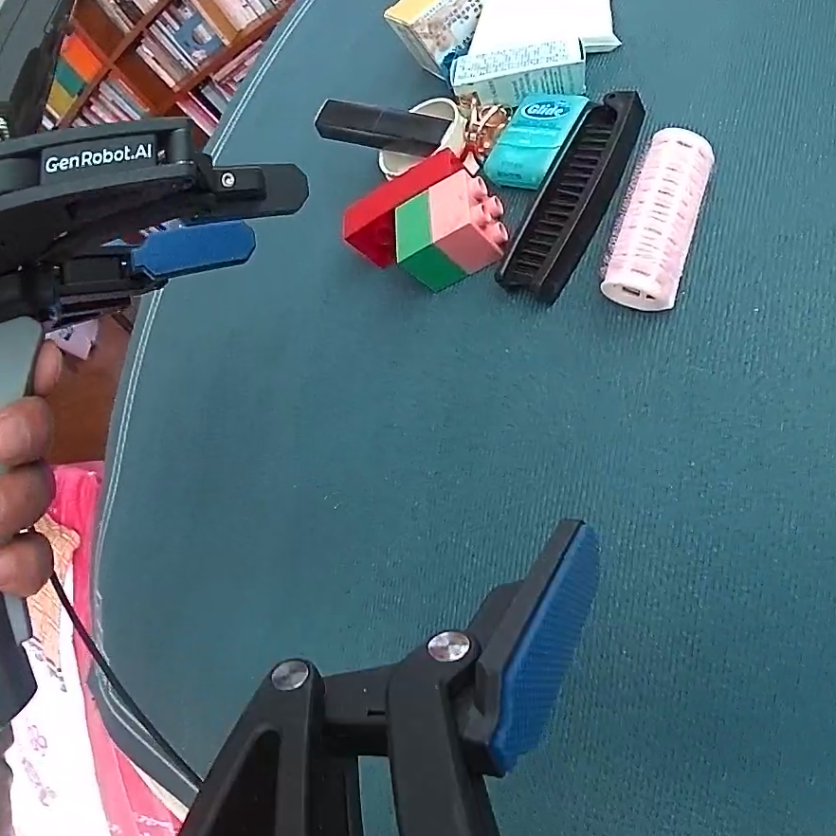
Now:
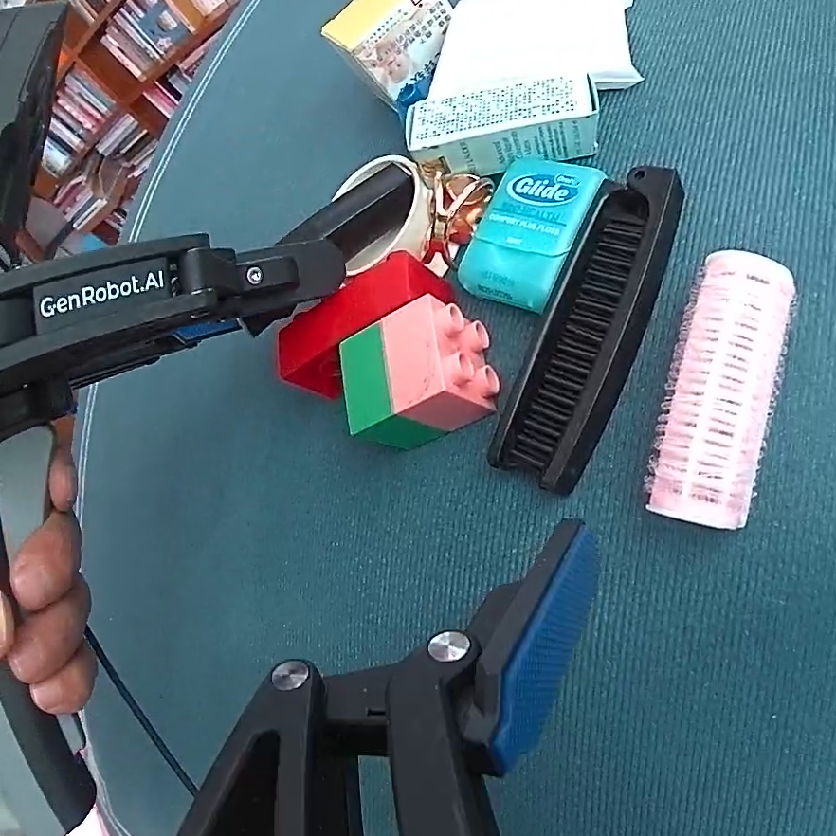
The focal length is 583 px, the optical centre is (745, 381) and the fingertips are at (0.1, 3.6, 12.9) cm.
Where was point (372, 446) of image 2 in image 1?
[410, 287]
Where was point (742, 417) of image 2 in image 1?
[668, 224]
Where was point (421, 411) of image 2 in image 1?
[451, 243]
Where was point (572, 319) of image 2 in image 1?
[560, 185]
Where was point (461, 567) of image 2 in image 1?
[468, 369]
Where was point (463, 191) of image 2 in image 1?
[488, 112]
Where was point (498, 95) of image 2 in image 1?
[516, 51]
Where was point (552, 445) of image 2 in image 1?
[540, 262]
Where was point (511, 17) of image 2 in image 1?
[527, 3]
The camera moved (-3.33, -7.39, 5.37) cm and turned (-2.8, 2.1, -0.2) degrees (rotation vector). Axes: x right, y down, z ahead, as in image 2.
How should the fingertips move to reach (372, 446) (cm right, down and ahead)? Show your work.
Match in image 1: (410, 287)
Lens distortion: too large to triangulate
Estimated depth ≈ 17.2 cm
Right of the camera ≈ -13.0 cm
Down from the camera ≈ 2.3 cm
Offset = (right, down, depth) - fingertips = (-13.0, 2.3, 17.2) - (0.1, 3.6, 12.9) = (-13.1, -1.3, 4.3) cm
Would closing now pinch that exact spot? no
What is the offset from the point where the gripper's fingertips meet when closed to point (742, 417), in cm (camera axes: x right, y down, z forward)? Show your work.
Match in image 1: (668, 224)
Lens distortion: small
Without the rotation = (668, 224) rotated by (2.8, -2.1, 0.2) degrees = (645, 192)
Parallax in y = 192 - 417 = -225 px
Pixels from centre = 192 - 381 = -189 px
Depth = (focal length · move down - pixels from centre · move ahead) / parallax = (583 · (-7.39) - (-189) · 5.37) / (-225) = (-4308.37 - (-1014.93)) / (-225) = -3293.44 / (-225) = 14.6 cm
Right of the camera = (x - centre x) · depth / focal length = (742 - 745) · 14.6 / 583 = -0.1 cm
Down from the camera = (y - centre y) · depth / focal length = (417 - 381) · 14.6 / 583 = 0.9 cm
Offset = (right, down, depth) - fingertips = (-0.1, 0.9, 14.6) - (0.1, 3.6, 12.9) = (-0.2, -2.7, 1.7) cm
Would closing now pinch that exact spot? no
